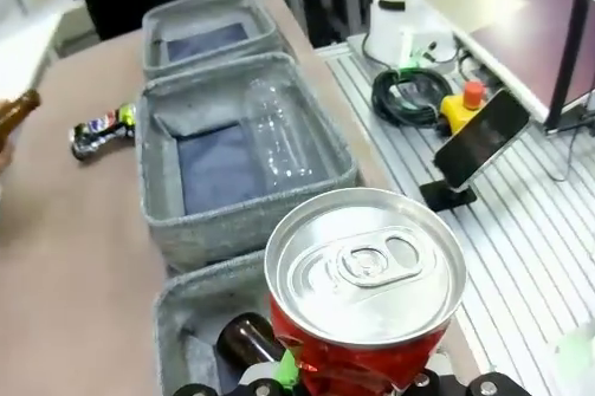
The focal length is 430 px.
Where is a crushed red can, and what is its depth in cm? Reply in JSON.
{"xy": [366, 272], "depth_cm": 10.3}
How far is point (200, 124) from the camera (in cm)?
61.0
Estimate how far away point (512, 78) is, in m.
0.734
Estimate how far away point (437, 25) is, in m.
0.812
